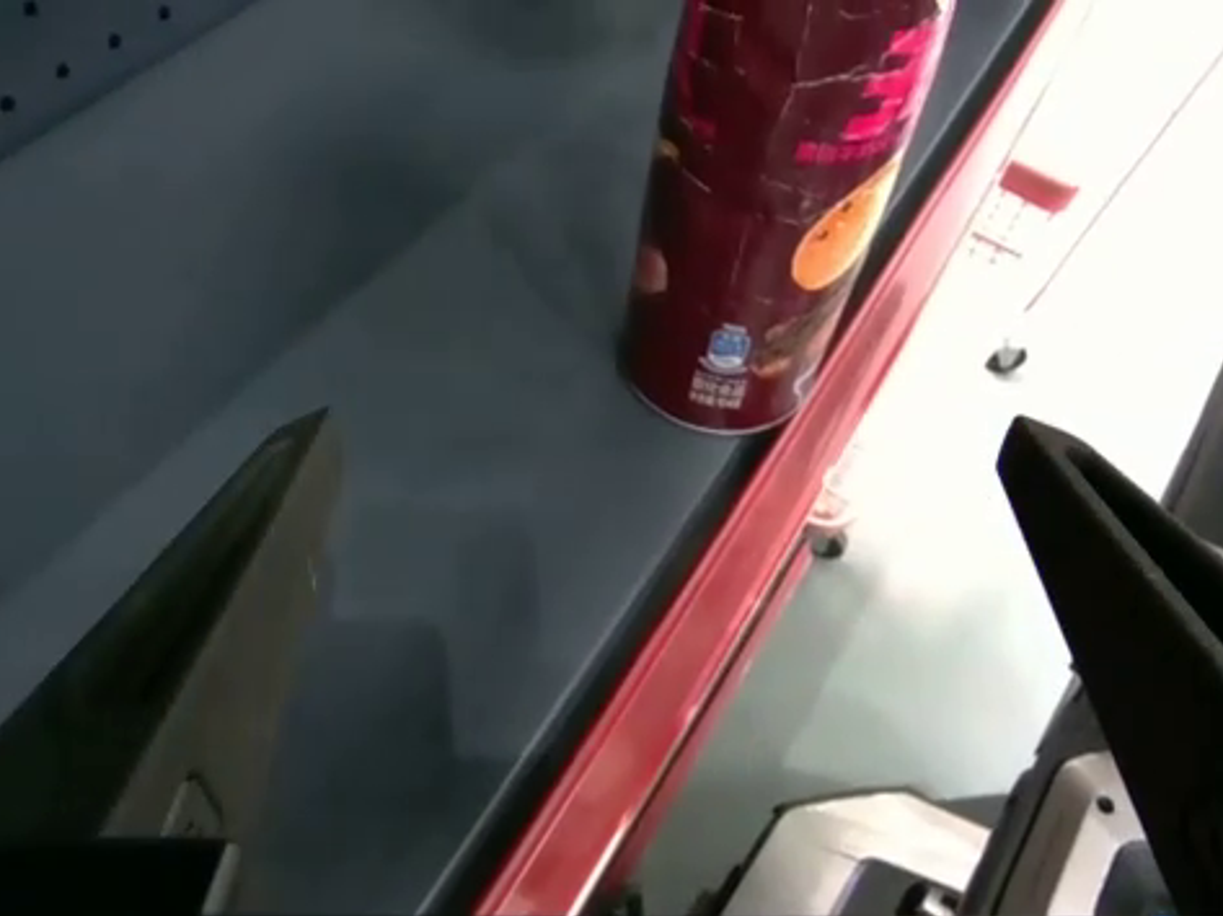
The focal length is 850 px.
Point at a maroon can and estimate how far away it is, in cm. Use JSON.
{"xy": [802, 76], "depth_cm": 17.6}
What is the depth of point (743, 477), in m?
0.274
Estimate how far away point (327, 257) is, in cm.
30.3
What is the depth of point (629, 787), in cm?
23.2
